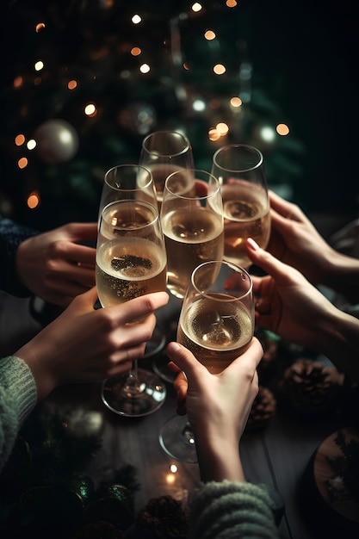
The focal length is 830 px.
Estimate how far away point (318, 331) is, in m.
0.989
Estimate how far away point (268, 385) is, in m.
1.009
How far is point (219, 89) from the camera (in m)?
1.615
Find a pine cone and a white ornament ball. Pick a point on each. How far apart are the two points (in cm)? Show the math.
Pine cone: pixel (311, 386), depth ≈ 96.6 cm
White ornament ball: pixel (56, 141), depth ≈ 133.7 cm
Offset in the image plane ≈ 48.9 cm
Depth offset = 133.7 - 96.6 = 37.1 cm
Distance = sqrt(offset in the image plane^2 + depth offset^2) = sqrt(48.9^2 + 37.1^2) = 61.4 cm
